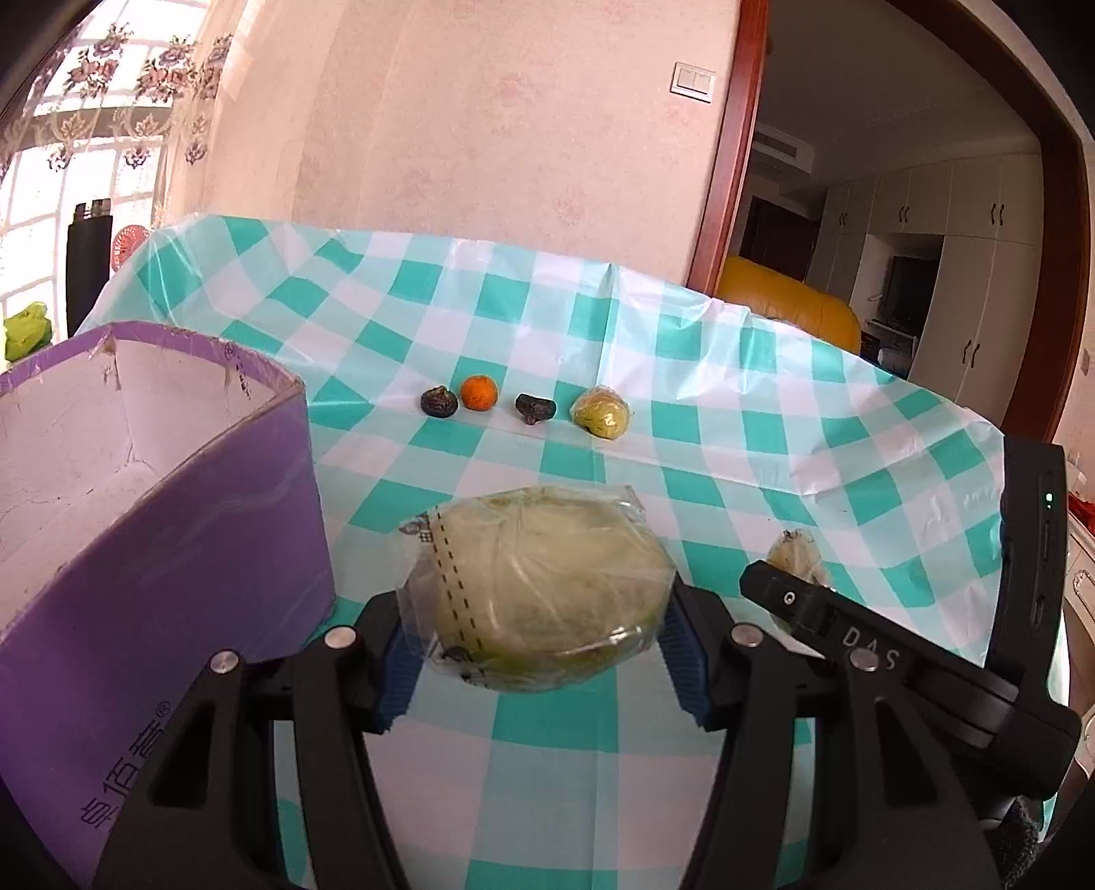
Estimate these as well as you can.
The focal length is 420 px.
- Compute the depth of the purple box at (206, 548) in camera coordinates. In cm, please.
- Roughly 9.5 centimetres from the viewpoint.
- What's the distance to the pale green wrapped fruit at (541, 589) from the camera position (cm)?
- Roughly 9.2 centimetres from the viewpoint.
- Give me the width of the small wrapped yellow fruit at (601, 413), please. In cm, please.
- 6.0 centimetres, roughly.
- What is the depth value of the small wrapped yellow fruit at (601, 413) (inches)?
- 16.9 inches.
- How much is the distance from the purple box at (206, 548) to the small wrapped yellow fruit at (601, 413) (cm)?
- Around 37.7 centimetres.
